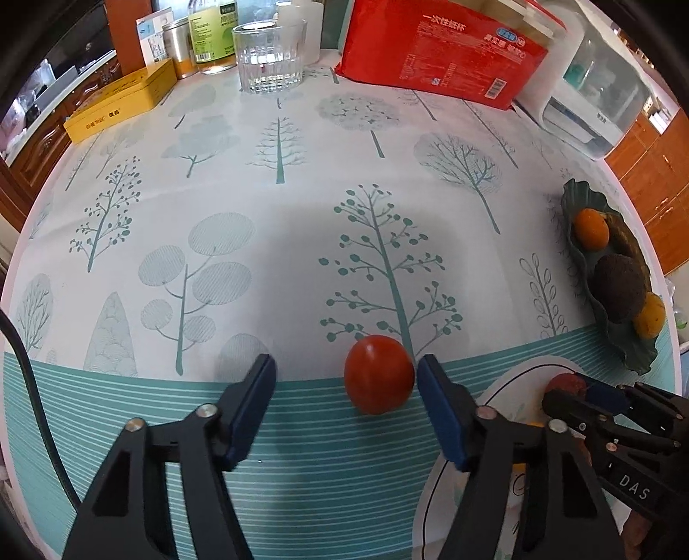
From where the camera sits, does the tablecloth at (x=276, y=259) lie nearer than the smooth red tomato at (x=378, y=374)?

no

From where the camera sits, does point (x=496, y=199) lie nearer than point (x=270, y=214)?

no

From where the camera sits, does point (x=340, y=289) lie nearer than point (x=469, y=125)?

yes

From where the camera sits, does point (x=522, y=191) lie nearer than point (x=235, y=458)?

no

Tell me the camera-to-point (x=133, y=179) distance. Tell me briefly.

Looks like 168 millimetres.

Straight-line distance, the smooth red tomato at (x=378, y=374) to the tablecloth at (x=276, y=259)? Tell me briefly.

Best guess: 88 millimetres.

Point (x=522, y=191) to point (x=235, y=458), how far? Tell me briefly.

Around 302 millimetres, point to point.

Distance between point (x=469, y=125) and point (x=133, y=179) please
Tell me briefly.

I get 365 millimetres.

